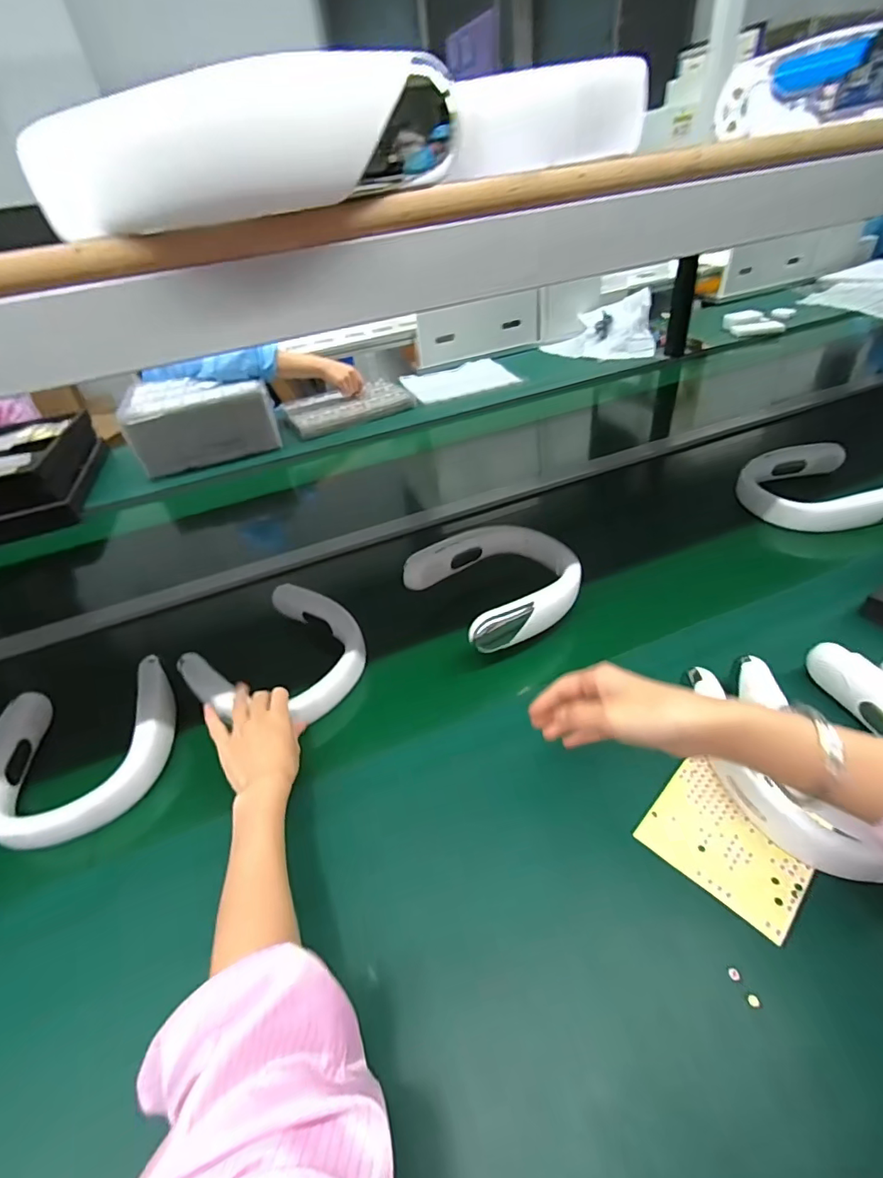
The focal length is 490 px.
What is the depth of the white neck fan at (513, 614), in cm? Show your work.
Endpoints: (403, 583), (581, 583)
True size ≈ 23.8 cm
Size in pixels = 581 − 403 = 178 px
Depth = focal length × true size ÷ size in pixels = 490 × 23.8 ÷ 178 = 65.5 cm
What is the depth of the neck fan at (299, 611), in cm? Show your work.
Endpoints: (215, 713), (351, 615)
True size ≈ 21.1 cm
Size in pixels = √((351 − 215)² + (713 − 615)²) = 168 px
Depth = focal length × true size ÷ size in pixels = 490 × 21.1 ÷ 168 = 61.5 cm
